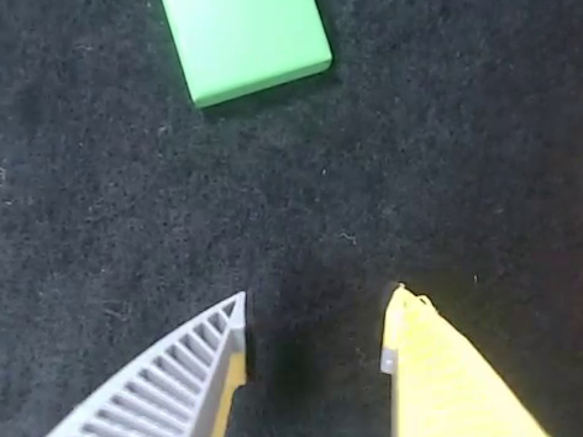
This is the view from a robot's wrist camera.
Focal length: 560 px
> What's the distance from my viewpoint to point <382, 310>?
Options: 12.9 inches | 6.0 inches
6.0 inches
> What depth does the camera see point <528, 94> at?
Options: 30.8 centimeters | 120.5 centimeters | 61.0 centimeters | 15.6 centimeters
15.6 centimeters
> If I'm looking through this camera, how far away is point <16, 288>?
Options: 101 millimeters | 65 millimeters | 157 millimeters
157 millimeters
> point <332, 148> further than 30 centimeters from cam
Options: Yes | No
No
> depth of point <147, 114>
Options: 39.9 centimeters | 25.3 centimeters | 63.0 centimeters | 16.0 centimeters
16.0 centimeters
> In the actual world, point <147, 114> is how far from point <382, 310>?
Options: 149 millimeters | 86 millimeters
86 millimeters
